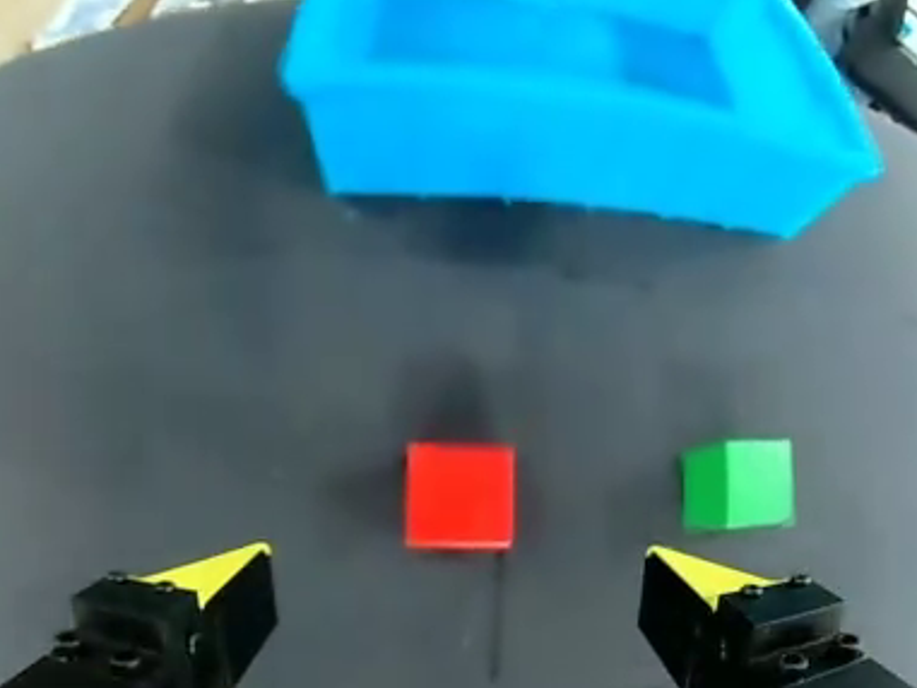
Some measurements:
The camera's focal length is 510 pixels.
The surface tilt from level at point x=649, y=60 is 3 deg.
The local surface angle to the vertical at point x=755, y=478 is 90 deg.
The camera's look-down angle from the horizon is 71 deg.
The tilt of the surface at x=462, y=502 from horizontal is 1 deg.
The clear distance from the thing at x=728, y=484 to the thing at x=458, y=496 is 68 millimeters.
